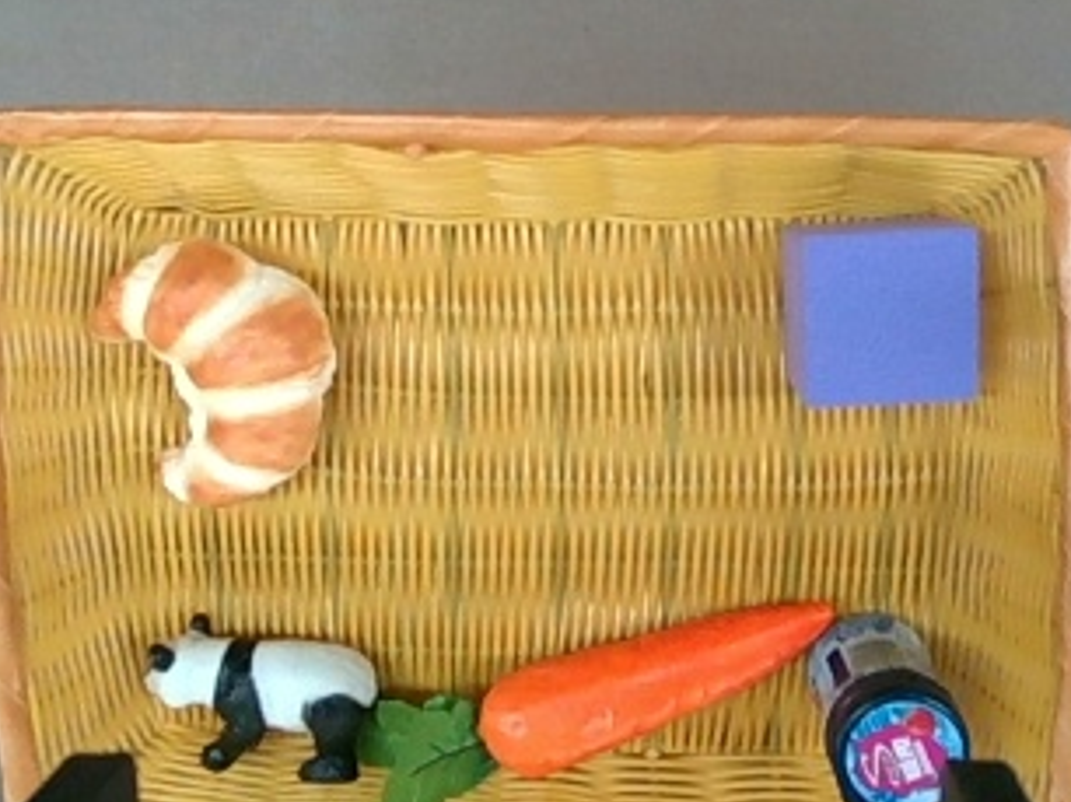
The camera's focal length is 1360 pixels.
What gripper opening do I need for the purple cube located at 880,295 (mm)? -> 67
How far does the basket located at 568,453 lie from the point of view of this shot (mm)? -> 538
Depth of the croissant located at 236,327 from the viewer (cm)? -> 48.6
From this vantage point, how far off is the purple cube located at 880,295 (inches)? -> 18.4
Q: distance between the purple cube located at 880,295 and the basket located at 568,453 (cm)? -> 14.4
